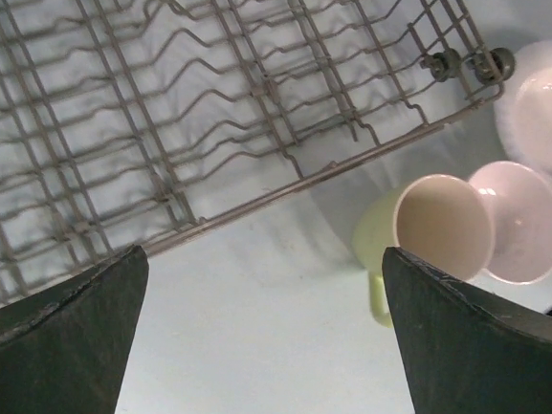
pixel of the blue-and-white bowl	not visible
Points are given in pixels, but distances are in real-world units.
pixel x=35, y=224 / pixel x=270, y=321 distance	0.21 m
